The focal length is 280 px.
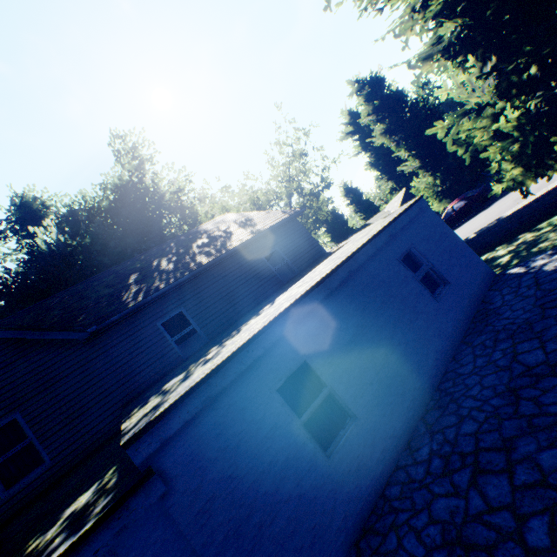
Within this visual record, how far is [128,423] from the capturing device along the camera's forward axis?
16.1 feet

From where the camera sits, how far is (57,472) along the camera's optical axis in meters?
7.09

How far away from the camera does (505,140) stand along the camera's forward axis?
8.14 metres

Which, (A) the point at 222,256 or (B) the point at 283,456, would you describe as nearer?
(B) the point at 283,456

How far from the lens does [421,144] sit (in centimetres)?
2350

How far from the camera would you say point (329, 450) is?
5.03 meters

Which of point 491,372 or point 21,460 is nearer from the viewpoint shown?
point 491,372

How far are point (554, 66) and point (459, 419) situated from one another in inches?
349

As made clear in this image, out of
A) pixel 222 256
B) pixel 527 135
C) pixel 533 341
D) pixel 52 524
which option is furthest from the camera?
pixel 222 256

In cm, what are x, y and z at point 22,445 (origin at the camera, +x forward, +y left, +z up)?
(712, 655, -426)

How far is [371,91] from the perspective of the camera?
25.8 m

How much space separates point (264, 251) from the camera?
12.4 m

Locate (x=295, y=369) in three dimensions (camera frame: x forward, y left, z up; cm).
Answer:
(521, -32, -170)

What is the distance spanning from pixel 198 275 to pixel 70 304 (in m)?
5.57

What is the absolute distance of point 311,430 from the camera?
516 cm

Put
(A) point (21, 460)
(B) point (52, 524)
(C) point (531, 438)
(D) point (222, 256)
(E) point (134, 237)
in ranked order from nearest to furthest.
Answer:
(C) point (531, 438) → (B) point (52, 524) → (A) point (21, 460) → (D) point (222, 256) → (E) point (134, 237)

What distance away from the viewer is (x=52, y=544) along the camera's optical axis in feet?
11.5

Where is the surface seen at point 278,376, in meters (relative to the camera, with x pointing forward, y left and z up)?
(5.05, 0.01, -1.78)

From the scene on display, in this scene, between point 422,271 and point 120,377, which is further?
point 120,377

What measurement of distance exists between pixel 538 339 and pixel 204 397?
19.8 ft

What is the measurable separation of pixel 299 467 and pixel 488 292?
738 cm

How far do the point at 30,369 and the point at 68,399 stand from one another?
1357 millimetres

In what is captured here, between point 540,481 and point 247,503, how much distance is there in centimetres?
369
